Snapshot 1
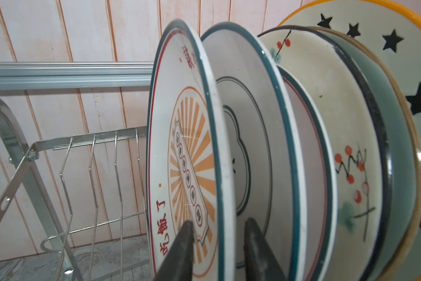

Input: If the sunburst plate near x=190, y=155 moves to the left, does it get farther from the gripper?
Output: yes
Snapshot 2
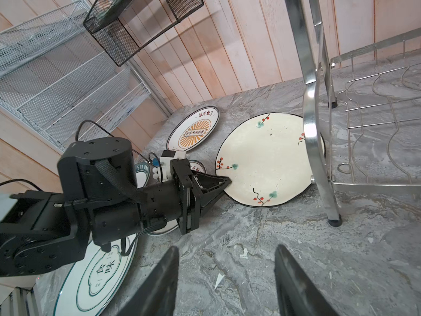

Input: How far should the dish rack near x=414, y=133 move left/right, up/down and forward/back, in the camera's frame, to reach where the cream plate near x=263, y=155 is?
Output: left 7.5 inches, down 1.3 inches, forward 4.1 inches
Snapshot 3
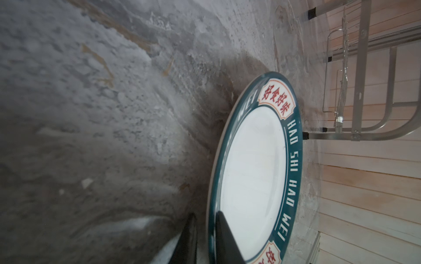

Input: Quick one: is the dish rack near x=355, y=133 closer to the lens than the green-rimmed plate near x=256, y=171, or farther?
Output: farther
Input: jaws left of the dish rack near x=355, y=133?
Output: yes
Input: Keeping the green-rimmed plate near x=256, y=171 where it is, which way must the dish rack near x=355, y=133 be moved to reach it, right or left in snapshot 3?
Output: left
